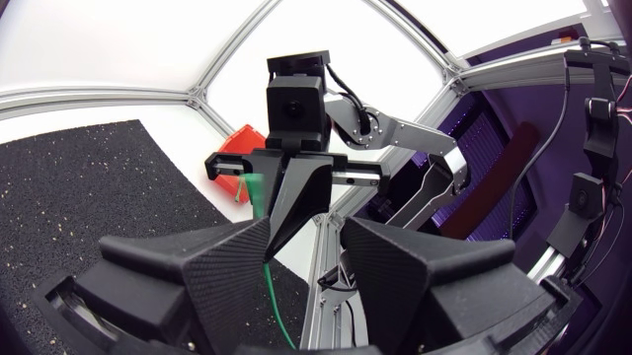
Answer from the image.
The camera depth at the spot at pixel x=441, y=223 is 78.0 in.
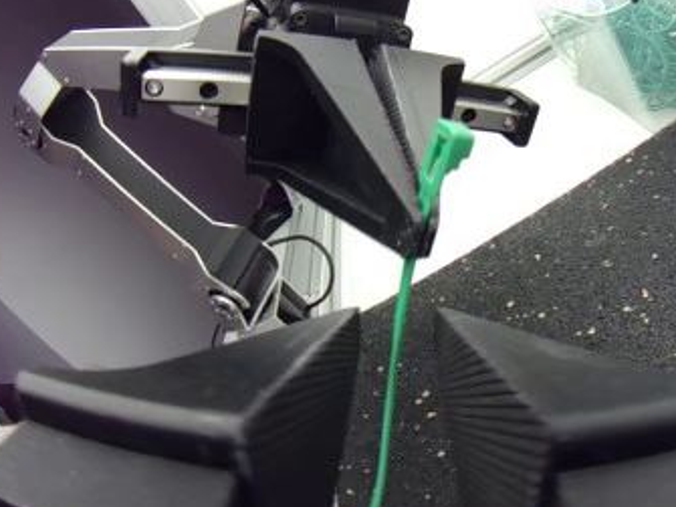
The camera depth at the bin at x=624, y=21 is 12.4 in.
